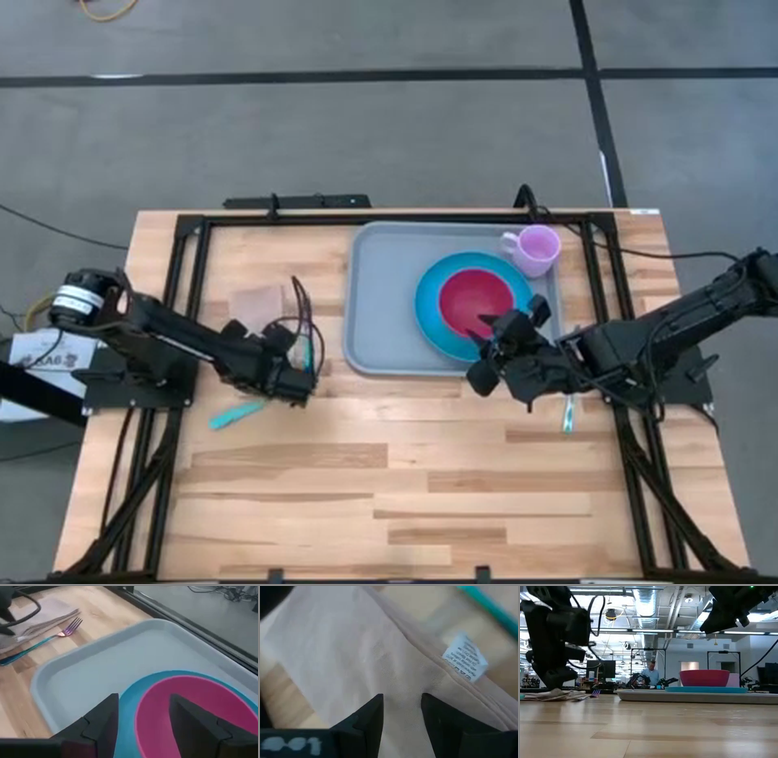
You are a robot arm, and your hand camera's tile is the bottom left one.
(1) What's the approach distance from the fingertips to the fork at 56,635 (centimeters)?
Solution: 33.8 cm from the fingertips.
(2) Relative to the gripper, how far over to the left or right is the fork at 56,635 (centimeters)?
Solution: It's 17.4 cm left.
